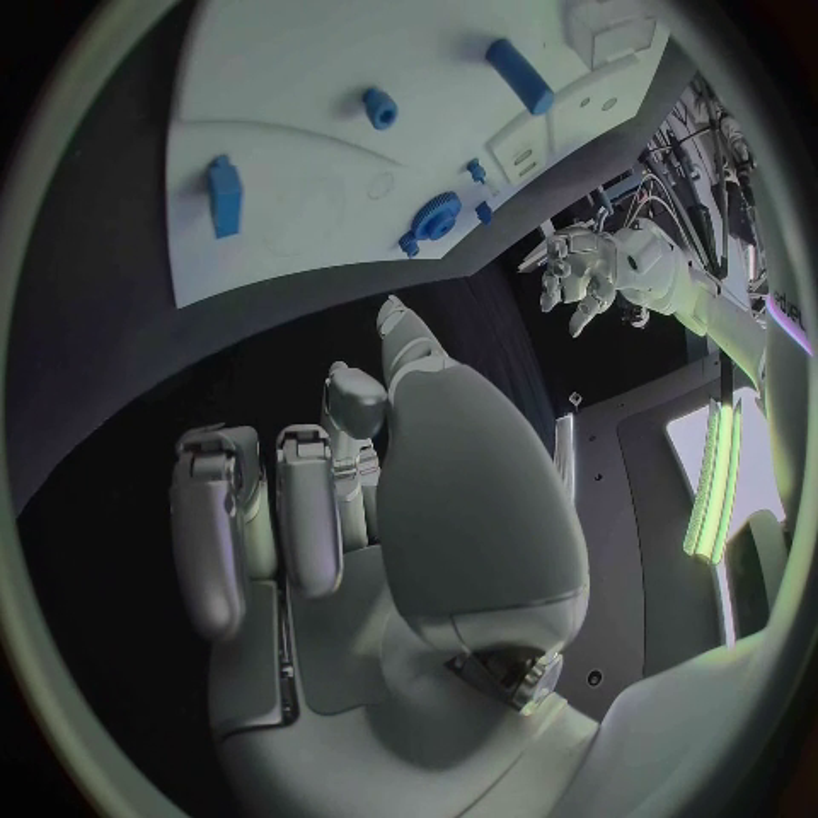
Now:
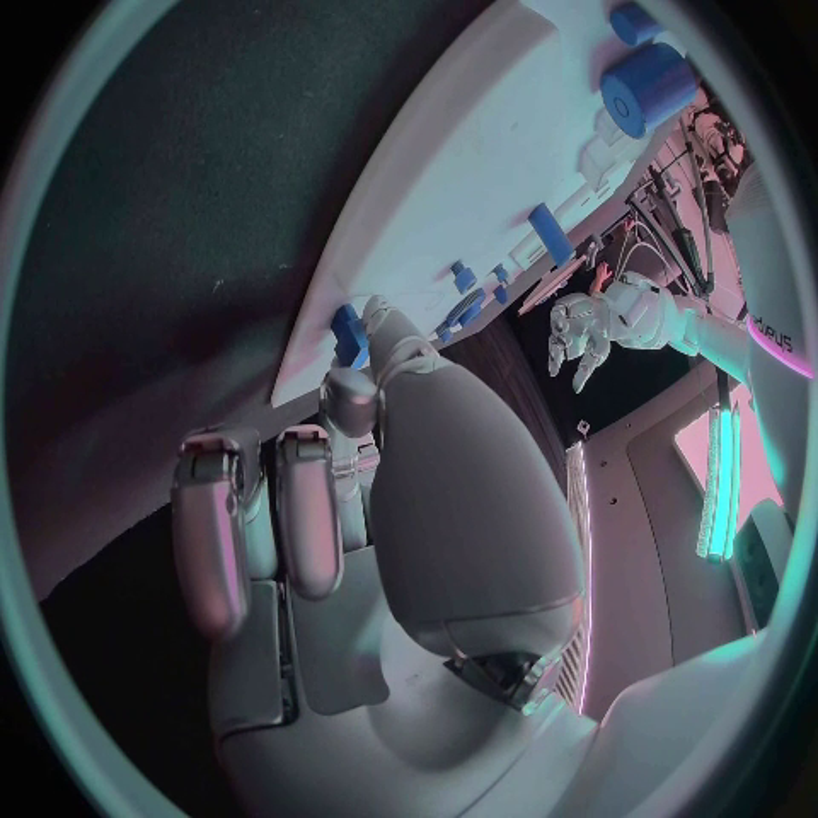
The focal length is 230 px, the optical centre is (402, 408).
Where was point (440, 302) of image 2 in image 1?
[391, 189]
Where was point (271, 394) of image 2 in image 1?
[174, 296]
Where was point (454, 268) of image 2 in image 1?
[369, 99]
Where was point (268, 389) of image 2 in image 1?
[167, 291]
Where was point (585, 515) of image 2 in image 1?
[570, 489]
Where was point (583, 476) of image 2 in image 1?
[571, 449]
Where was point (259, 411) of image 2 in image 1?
[168, 317]
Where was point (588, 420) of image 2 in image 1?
[581, 392]
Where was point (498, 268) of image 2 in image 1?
[473, 165]
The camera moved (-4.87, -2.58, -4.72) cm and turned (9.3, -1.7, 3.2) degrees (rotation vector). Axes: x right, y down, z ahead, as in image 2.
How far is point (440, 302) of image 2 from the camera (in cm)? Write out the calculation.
Match in image 1: (391, 189)
Lens distortion: too large to triangulate
Depth ~ 22.0 cm
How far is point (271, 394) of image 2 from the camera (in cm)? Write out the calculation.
Match in image 1: (174, 296)
Lens distortion: too large to triangulate
Depth ~ 16.0 cm
